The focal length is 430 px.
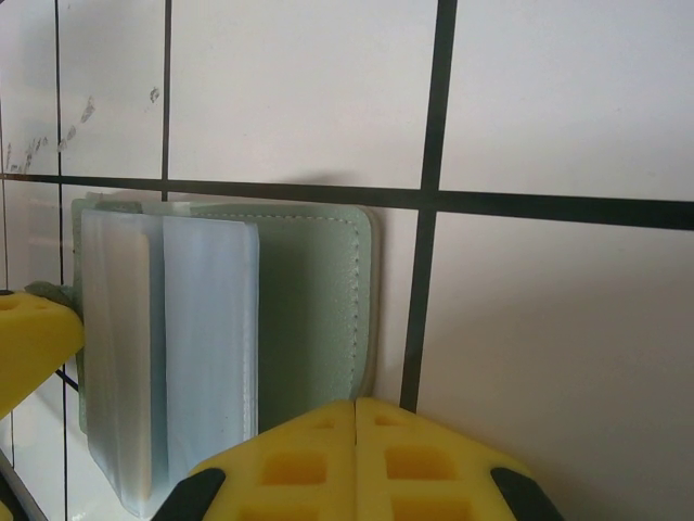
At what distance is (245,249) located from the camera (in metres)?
0.088

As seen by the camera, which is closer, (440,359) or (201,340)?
(440,359)

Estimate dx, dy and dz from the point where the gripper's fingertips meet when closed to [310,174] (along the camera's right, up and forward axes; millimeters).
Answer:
(-11, 56, 8)

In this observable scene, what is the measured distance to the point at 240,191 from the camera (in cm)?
11.9

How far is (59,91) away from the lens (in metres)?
0.200

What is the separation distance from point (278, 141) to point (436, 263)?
0.053m

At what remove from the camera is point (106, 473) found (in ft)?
0.489

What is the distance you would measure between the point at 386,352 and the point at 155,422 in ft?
0.252

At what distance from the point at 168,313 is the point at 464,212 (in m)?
0.081

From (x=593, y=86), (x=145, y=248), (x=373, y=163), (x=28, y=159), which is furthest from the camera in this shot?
(x=28, y=159)

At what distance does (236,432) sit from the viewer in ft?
0.316

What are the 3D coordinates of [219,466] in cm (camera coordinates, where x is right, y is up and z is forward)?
(-1.9, -3.1, 6.5)

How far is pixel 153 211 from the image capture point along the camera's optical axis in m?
0.145

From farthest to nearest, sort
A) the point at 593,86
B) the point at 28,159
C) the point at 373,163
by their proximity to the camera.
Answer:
the point at 28,159 > the point at 373,163 > the point at 593,86

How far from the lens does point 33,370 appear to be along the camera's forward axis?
17.0 cm

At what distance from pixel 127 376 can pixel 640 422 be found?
0.131 metres

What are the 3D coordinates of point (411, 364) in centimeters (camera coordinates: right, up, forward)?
(1.3, -2.0, 8.7)

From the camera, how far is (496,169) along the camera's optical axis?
2.90 inches

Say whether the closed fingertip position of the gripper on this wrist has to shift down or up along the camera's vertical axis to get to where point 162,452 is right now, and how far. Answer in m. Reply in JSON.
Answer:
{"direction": "down", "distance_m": 0.020}

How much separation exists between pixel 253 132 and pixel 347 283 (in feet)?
0.169

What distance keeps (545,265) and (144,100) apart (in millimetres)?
142

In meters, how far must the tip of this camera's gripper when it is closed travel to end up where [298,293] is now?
0.031

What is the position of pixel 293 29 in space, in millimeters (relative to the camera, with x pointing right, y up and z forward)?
(-13, 56, 102)

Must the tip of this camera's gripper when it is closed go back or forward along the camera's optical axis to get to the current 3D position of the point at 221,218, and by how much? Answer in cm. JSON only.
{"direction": "forward", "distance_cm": 2.4}

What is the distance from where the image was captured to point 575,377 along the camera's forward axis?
6.8 cm

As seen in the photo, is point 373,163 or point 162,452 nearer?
point 373,163

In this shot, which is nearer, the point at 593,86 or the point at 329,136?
the point at 593,86
